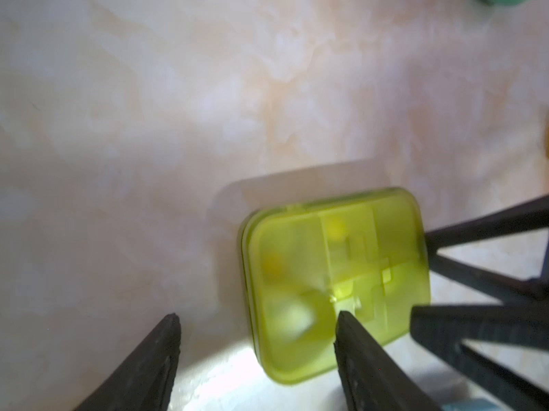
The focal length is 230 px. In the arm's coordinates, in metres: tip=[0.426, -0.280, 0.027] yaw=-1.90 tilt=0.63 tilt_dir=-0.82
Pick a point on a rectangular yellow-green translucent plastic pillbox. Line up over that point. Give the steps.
Rectangular yellow-green translucent plastic pillbox: pixel (335, 254)
Where the gripper would land: (252, 330)
Offset right in the image: about 0.038 m
Offset up in the image: about 0.029 m
Image right, in the arm's axes = (cos(yaw), sin(yaw)) = (cos(-1.90), sin(-1.90)) = (-0.323, -0.946)
Image up, in the arm's axes = (-sin(yaw), cos(yaw)) = (0.946, -0.323)
Move = offset right * image right + offset up * image up = 0.038 * (-0.323, -0.946) + 0.029 * (0.946, -0.323) = (0.015, -0.045) m
Target = tip + move = (0.426, -0.280) + (0.015, -0.045) = (0.441, -0.325) m
Length of the move = sqrt(0.015^2 + (-0.045)^2) = 0.047 m
Lined up to begin with (within 0.02 m)? 0.047 >= 0.02, so no
